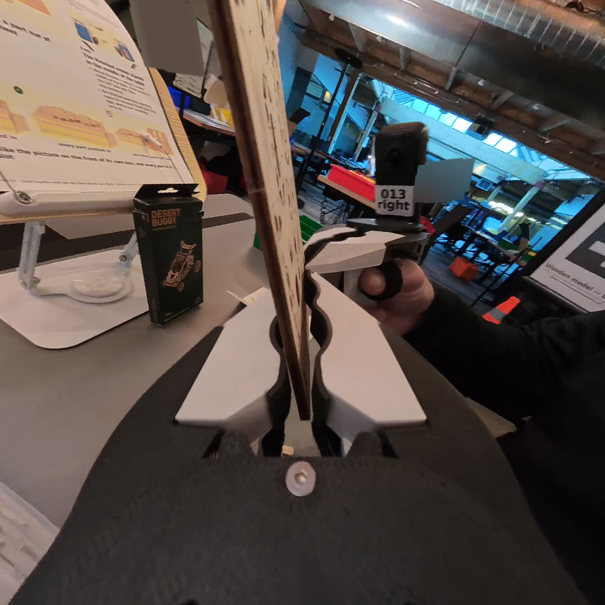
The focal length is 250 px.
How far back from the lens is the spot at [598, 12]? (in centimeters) 253.0cm
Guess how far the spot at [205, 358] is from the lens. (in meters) 0.080m
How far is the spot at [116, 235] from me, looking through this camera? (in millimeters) 537mm
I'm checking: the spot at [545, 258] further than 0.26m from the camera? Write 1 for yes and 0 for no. 1
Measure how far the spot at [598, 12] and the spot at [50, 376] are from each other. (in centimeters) 493.9cm
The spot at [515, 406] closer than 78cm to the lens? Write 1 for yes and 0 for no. 1
